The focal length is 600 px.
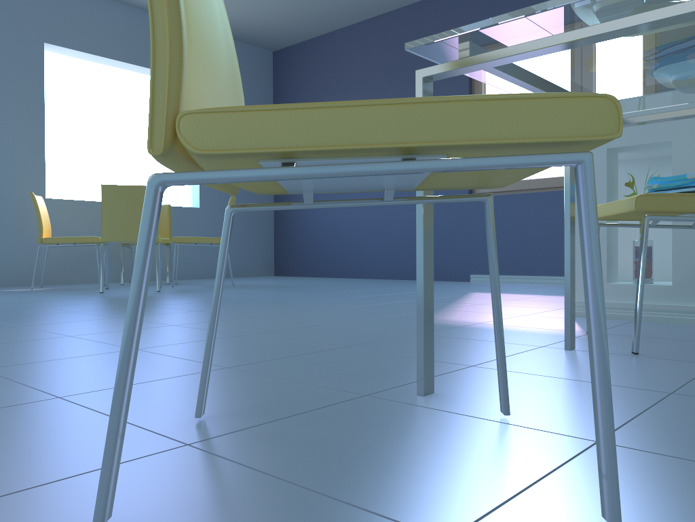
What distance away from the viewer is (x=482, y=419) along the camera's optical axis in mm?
883

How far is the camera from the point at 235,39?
631cm

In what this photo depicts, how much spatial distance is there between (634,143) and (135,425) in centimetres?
194

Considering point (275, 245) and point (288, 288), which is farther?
point (275, 245)

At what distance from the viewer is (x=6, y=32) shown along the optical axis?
15.4 ft

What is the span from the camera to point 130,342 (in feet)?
1.73

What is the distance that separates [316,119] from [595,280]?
0.91 feet

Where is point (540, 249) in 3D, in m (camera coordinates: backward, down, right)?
(-4.66, -0.09, 1.50)

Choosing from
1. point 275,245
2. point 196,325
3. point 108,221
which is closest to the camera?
point 196,325

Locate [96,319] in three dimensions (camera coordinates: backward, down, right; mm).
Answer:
(-2294, 221, -958)

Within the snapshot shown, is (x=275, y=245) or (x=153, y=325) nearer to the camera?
(x=153, y=325)

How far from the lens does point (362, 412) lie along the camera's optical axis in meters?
0.92

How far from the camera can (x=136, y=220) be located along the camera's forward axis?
3.96 meters

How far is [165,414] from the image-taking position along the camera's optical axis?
3.01ft

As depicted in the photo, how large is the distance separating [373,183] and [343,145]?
231 millimetres

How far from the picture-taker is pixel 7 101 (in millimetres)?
4704

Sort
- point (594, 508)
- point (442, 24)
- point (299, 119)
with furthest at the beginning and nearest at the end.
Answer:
1. point (442, 24)
2. point (594, 508)
3. point (299, 119)

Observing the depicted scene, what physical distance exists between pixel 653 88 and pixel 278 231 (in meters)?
5.63

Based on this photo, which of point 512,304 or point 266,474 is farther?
point 512,304

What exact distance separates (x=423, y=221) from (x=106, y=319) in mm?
1649

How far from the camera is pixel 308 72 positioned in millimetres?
6344

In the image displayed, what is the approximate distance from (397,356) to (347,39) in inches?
203

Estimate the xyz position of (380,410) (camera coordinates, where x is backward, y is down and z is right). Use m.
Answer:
(-0.93, 0.23, 0.05)
